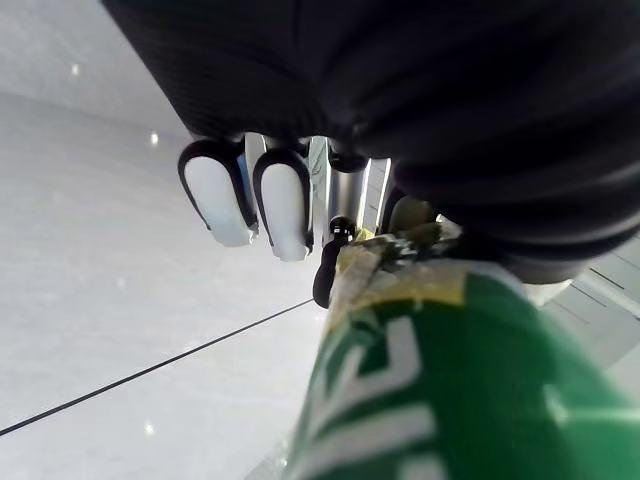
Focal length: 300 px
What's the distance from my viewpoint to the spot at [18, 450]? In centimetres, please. I'd estimate 29.2 cm.
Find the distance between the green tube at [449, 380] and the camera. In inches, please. That's 2.2 in.
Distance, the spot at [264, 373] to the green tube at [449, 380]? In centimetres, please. approx 57.0 cm
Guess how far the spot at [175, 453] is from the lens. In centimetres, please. The camera is 38.1 cm from the spot at [175, 453].
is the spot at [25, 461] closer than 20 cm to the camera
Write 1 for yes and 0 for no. 0
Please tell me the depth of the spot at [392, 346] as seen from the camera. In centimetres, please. The camera is 6.5 cm from the spot at [392, 346].
